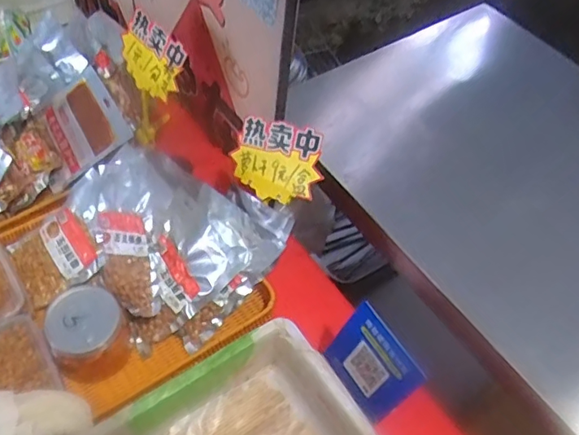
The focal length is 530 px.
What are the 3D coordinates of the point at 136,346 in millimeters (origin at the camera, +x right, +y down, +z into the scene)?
(-222, 187, 759)

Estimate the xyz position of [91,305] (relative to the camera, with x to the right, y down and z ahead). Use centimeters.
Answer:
(-26.0, 11.5, 68.5)

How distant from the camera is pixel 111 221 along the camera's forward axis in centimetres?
76.3

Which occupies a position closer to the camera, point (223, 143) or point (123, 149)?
point (123, 149)

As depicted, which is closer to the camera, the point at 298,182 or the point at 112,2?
the point at 298,182

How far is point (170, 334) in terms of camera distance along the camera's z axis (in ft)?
2.505

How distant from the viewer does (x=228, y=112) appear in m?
0.970

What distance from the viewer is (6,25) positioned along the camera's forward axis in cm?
107.7

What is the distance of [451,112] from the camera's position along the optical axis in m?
1.022

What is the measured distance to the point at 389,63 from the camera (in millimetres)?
1162

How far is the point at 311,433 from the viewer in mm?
705

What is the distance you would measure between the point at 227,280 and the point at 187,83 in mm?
484

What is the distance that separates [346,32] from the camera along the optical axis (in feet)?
8.865

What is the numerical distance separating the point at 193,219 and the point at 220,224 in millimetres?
42

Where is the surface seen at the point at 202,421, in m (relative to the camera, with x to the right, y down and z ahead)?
(-0.116, 0.271, 0.705)

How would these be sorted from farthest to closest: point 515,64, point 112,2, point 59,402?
1. point 112,2
2. point 515,64
3. point 59,402

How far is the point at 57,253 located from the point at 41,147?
210 millimetres

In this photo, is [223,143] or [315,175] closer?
[315,175]

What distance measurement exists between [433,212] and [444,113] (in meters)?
0.225

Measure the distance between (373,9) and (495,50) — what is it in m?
1.579

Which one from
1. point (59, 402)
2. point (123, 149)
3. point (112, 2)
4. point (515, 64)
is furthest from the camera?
point (112, 2)

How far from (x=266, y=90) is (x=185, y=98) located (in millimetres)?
339

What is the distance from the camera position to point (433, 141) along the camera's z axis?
102.9 cm
